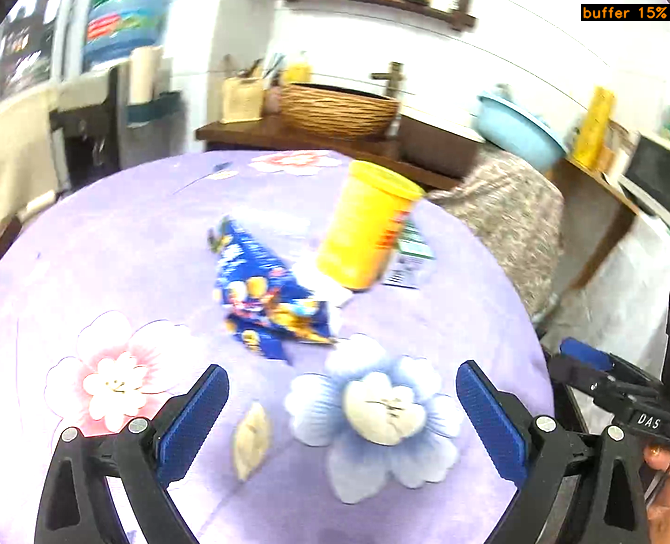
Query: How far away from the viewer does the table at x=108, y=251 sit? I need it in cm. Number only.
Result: 25.8
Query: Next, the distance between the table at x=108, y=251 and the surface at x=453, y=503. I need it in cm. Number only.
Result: 41.5
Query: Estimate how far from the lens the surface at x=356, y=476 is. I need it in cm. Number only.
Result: 15.7
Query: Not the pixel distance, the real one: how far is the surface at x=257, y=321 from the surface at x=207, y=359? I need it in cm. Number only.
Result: 5.4
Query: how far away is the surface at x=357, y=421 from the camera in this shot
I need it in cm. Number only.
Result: 19.0
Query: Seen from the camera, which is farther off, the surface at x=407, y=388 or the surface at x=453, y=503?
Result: surface at x=407, y=388
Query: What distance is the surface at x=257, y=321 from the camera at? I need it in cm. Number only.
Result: 20.7
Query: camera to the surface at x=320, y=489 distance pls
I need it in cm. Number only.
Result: 14.7
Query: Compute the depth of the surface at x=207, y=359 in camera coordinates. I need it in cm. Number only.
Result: 20.4
